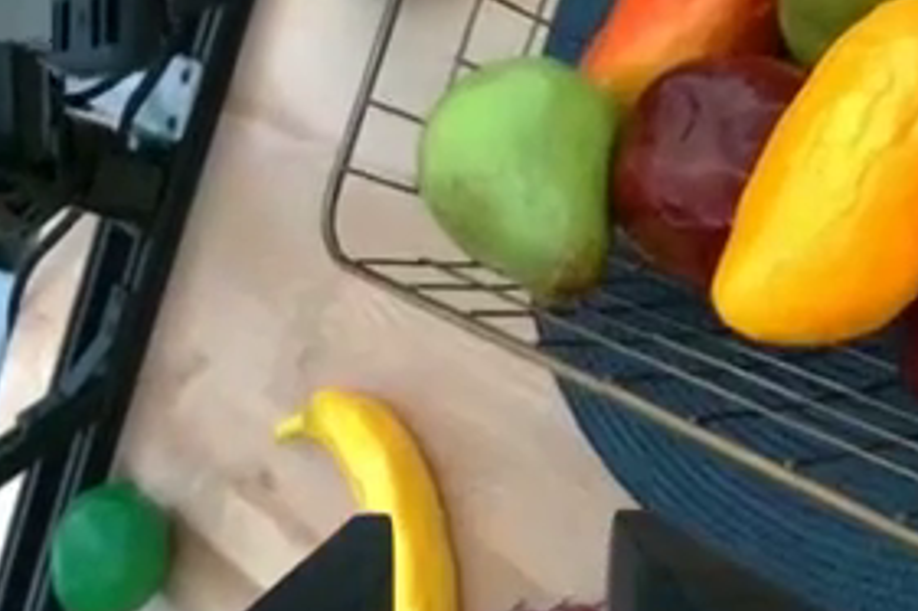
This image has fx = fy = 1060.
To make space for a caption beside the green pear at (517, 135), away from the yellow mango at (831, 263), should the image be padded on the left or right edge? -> Left.
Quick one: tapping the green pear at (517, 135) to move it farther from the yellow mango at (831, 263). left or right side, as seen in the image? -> Right.
